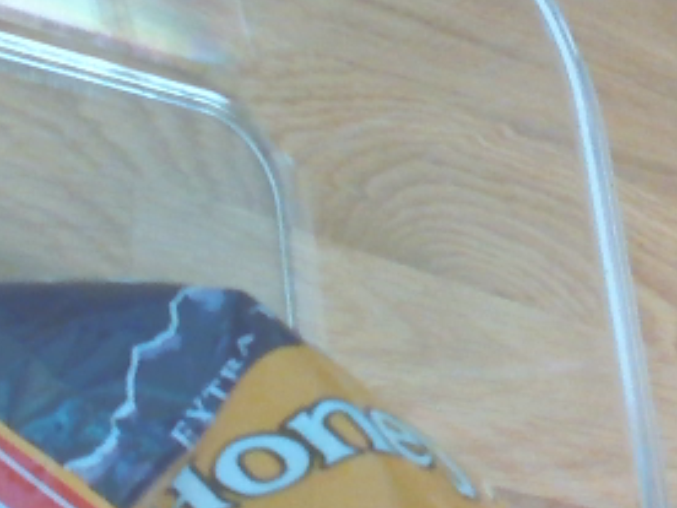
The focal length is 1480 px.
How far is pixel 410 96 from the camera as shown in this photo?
388 mm

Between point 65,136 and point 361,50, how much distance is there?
10.2 cm

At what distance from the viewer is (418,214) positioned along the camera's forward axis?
14.79 inches

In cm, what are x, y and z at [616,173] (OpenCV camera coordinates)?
(8.1, -2.4, 44.8)

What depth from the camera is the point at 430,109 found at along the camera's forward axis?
39.2 centimetres

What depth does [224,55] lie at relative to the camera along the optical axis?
0.34 metres

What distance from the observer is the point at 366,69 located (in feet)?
1.24

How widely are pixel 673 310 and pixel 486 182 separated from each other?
0.08 metres

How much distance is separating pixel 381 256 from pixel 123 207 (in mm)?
77

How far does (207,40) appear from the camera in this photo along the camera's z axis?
340 mm

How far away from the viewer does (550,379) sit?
396mm

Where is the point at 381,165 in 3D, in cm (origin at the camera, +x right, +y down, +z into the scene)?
(1.1, -2.2, 37.1)

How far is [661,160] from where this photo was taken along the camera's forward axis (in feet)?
1.53

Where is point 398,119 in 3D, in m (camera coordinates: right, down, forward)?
(0.015, -0.034, 0.381)

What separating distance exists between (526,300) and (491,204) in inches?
1.05

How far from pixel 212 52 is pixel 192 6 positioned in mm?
12

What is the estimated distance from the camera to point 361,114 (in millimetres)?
371

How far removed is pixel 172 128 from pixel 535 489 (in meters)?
0.13
